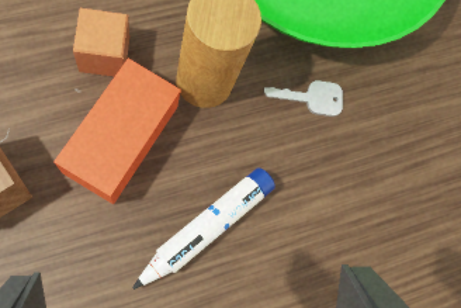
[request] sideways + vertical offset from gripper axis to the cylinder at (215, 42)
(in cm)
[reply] 1.4cm to the right, then 4.7cm up.
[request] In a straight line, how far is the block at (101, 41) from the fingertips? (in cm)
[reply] 21.1cm.
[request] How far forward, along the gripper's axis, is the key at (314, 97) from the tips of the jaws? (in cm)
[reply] 22.2cm.
